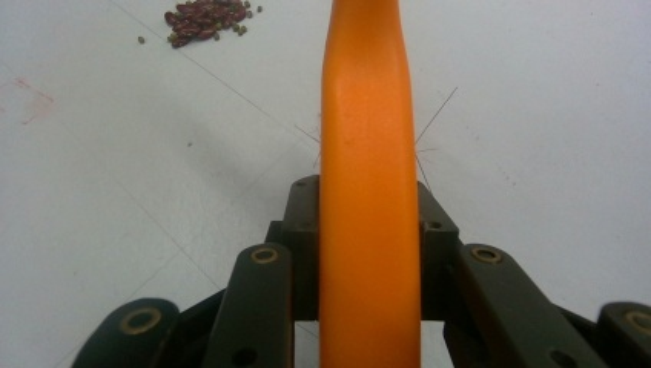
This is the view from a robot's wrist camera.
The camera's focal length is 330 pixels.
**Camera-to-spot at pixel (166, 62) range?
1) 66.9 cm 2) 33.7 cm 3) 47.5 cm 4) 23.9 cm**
4) 23.9 cm

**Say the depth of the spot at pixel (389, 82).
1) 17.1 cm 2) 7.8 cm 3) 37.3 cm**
2) 7.8 cm

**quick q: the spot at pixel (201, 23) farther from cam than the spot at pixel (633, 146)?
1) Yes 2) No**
1) Yes

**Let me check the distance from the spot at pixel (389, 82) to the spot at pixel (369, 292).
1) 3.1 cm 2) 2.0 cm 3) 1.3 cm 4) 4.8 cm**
4) 4.8 cm

